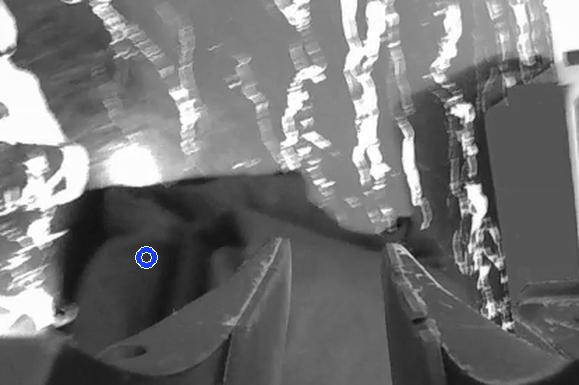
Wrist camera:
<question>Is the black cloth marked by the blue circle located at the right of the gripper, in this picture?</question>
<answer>Nope</answer>
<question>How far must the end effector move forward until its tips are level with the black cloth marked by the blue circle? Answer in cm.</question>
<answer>About 3.6 cm</answer>
